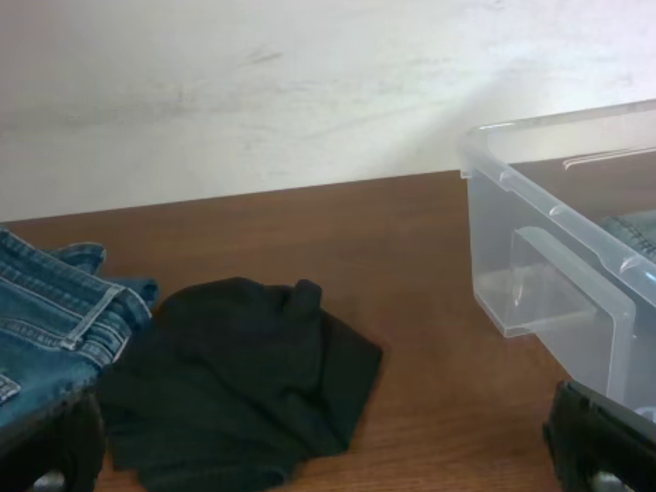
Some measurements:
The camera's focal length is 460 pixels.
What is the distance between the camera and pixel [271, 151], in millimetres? About 597 mm from the camera.
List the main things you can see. Blue denim, black cloth, clear plastic bin, brown wooden surface, pale wall, dark gripper parts.
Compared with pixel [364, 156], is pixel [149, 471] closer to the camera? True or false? true
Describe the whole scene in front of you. A brown wooden surface runs up to a pale, slightly marked wall. A piece of blue denim lies on the left next to a crumpled black cloth, and a clear plastic bin with some denim-like fabric inside stands on the right. Dark gripper parts show at the lower corners.
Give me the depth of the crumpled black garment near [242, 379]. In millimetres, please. Maybe 296 mm.
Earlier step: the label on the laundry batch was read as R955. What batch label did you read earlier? The laundry batch label was R955.
